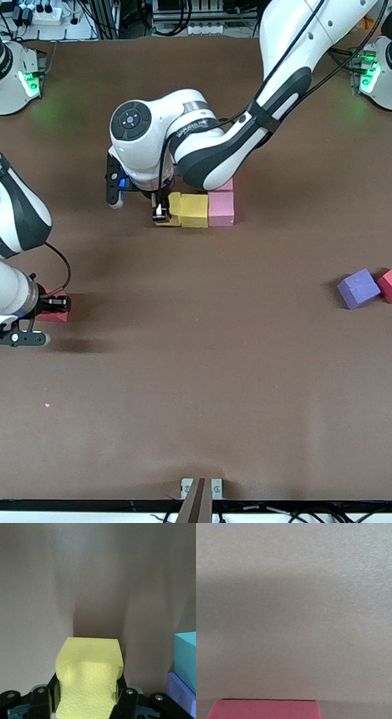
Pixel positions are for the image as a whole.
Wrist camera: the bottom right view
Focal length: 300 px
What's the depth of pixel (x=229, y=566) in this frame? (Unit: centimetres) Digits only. 16
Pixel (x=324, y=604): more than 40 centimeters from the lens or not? No
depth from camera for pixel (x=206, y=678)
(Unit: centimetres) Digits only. 17
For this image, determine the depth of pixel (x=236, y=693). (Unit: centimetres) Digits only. 17
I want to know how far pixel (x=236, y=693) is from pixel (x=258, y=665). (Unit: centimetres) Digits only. 2
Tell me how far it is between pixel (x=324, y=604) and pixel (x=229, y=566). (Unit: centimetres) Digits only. 5
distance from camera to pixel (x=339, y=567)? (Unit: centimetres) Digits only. 16
